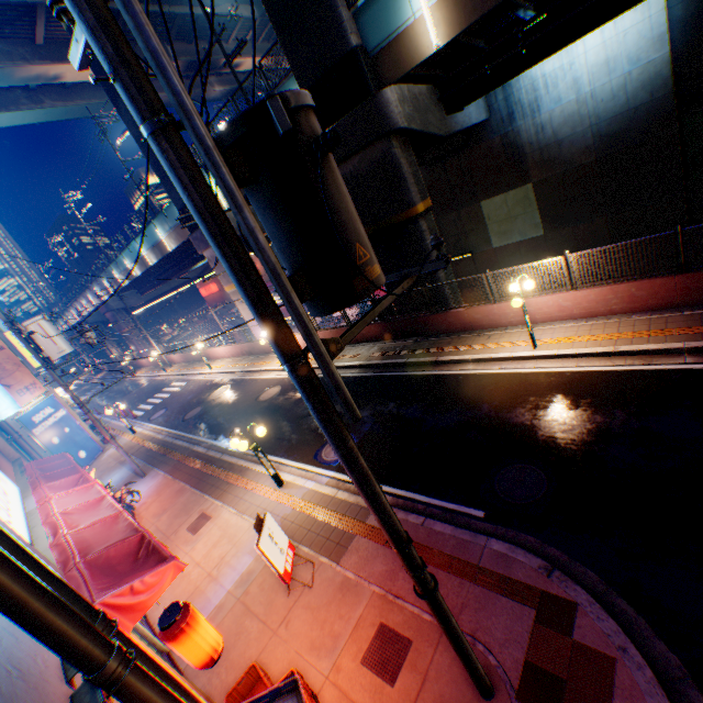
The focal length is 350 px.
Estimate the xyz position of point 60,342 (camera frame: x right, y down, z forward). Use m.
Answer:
(-11.01, -0.35, 13.32)

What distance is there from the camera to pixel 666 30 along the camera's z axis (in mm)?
14180

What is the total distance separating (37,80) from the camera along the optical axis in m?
25.0

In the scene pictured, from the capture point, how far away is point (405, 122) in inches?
521

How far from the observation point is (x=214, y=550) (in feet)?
31.5

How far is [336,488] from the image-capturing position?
9.91 metres

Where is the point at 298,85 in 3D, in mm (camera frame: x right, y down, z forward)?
(-2169, -10846, 14312)

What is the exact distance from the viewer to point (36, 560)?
2.55m

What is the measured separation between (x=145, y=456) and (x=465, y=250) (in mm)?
22844

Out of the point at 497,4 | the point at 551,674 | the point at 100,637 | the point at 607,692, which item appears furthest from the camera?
the point at 497,4

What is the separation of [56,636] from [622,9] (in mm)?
18856

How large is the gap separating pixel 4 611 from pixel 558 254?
81.3 ft

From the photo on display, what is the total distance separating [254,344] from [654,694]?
78.0 feet

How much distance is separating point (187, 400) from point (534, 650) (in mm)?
23812

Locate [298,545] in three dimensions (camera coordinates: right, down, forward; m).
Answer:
(-1.28, 4.67, 8.47)

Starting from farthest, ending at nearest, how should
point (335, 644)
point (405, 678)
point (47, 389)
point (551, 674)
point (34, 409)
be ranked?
point (47, 389)
point (34, 409)
point (335, 644)
point (405, 678)
point (551, 674)

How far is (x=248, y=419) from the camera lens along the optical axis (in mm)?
16844

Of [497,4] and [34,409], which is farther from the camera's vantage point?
[34,409]

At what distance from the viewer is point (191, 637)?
4.51 metres

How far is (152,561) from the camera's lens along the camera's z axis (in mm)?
4812

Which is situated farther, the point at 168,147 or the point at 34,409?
the point at 34,409

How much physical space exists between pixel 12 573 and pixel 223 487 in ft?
35.8

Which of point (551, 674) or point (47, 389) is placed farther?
point (47, 389)
